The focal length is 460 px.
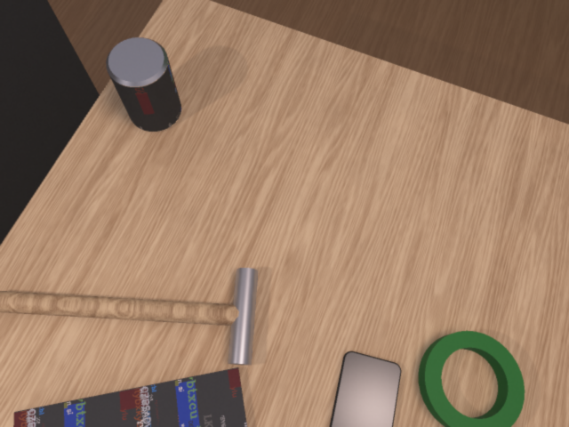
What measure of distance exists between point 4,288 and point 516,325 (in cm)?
63.0

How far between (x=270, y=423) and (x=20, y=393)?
284mm

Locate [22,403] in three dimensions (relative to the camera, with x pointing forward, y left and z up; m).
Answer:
(0.510, 0.292, -0.212)

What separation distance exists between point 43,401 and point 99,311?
11.4 centimetres

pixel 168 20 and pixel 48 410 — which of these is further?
pixel 168 20

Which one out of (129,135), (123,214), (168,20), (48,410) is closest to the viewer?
(48,410)

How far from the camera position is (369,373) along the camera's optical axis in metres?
0.53

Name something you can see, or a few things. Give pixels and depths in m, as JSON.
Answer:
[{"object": "can", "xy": [145, 83], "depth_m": 0.543}, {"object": "hammer", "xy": [155, 310], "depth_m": 0.528}]

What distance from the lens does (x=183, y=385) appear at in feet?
1.69

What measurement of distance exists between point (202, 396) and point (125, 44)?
1.396 ft

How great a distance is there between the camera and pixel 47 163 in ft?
3.66

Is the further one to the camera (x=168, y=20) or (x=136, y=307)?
(x=168, y=20)

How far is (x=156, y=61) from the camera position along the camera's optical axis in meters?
0.55

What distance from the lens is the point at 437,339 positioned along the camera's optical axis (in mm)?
552

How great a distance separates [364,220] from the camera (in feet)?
2.00

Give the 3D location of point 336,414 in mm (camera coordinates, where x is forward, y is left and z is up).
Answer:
(513, -58, -226)

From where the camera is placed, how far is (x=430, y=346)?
21.48 inches

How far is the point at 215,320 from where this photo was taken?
0.53m
